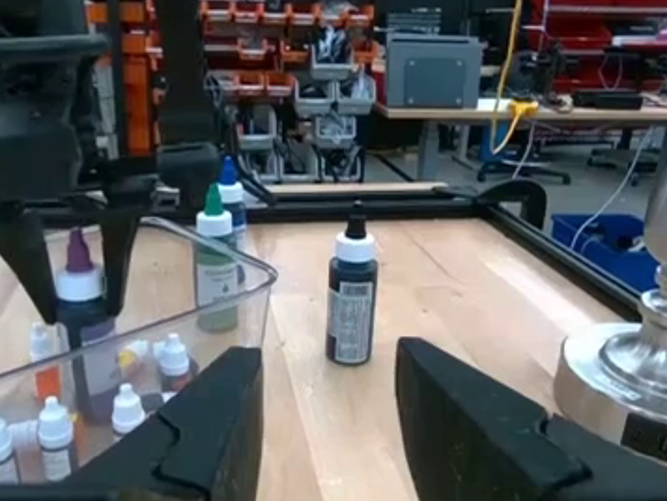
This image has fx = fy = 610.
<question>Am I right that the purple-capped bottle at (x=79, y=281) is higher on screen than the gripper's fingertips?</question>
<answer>yes</answer>
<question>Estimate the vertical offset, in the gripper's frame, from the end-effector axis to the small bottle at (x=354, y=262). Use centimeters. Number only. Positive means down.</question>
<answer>9.3</answer>
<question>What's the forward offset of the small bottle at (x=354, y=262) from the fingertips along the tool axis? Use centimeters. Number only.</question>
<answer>29.0</answer>
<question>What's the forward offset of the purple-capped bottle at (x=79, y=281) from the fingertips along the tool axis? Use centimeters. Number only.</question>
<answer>22.3</answer>
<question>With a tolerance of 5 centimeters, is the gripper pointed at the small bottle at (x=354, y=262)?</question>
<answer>no</answer>
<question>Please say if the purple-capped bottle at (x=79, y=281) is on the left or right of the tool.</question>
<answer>left</answer>
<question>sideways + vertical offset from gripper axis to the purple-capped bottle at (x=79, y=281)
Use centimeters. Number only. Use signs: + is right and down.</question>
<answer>-12.0, 7.8</answer>
